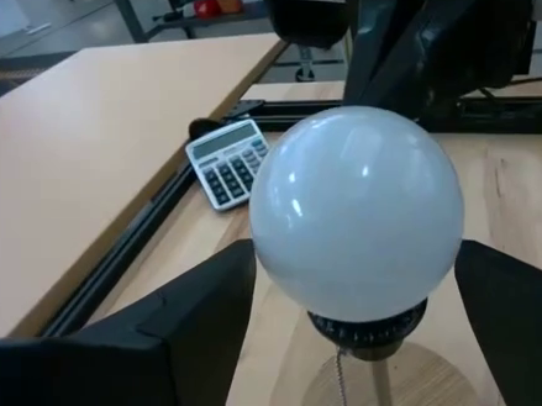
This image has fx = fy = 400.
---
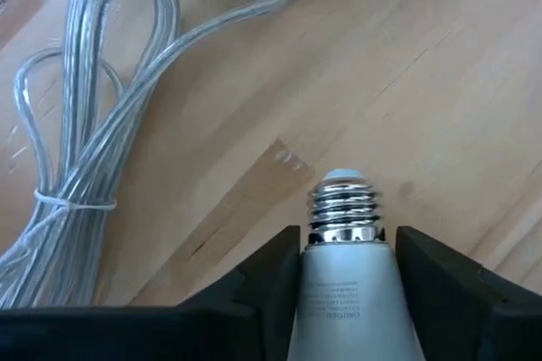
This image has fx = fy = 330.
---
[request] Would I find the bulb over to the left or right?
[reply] right
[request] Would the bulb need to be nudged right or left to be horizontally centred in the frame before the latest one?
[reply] left
